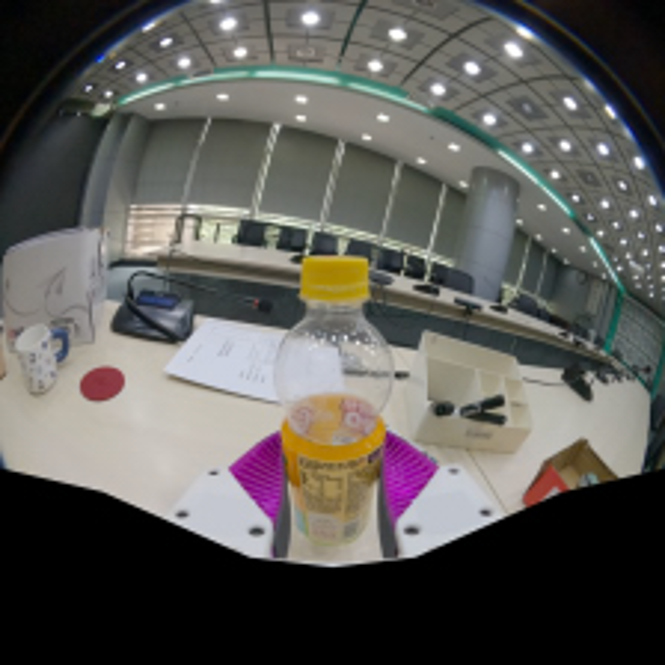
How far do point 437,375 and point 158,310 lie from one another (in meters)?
0.563

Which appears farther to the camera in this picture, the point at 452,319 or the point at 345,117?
the point at 345,117

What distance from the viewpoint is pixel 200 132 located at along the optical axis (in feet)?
10.814

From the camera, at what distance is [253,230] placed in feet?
13.816

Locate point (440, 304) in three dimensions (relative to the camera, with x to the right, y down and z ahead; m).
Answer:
(0.767, -0.196, 1.728)

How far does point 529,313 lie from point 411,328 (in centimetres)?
285.0

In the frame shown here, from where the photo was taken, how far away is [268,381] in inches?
15.76

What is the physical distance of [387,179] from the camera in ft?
16.092

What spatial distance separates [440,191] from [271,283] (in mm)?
5814

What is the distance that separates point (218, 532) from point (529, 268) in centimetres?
1008.8

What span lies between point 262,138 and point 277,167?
2.441ft

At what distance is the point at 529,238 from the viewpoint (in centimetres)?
647.5

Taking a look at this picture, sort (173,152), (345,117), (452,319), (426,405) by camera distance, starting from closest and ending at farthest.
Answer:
(426,405), (452,319), (345,117), (173,152)

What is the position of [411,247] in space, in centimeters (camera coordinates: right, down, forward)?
(185.5, -198.8, 574.1)

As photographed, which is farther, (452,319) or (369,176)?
(369,176)

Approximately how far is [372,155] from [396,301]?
4.611m

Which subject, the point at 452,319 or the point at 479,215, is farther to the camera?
the point at 479,215

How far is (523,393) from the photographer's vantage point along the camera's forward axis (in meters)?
0.374

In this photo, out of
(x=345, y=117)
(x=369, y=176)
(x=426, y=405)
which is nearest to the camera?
(x=426, y=405)

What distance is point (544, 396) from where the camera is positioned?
0.562 meters

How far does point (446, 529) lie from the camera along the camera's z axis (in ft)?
0.226

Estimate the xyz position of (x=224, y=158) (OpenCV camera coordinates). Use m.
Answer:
(-2.043, -3.253, 3.742)

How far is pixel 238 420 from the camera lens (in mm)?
313
